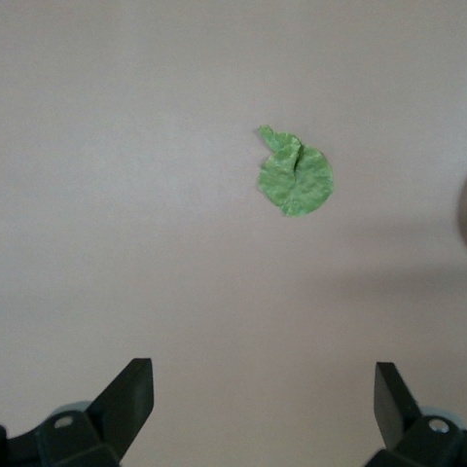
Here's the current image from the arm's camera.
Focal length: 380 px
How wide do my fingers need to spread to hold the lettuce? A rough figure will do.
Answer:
Around 11 cm, I'd say.
